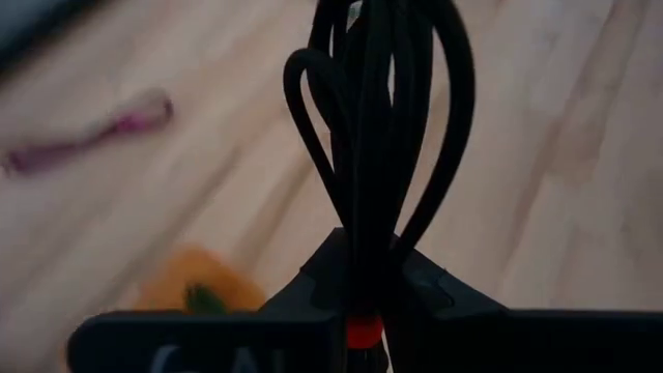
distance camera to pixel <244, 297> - 11.6 inches.
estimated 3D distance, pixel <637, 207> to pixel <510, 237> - 6.9 inches.
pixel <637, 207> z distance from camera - 15.2 inches.
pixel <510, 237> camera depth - 13.8 inches.
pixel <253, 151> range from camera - 13.4 inches.
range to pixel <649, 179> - 15.8 inches.
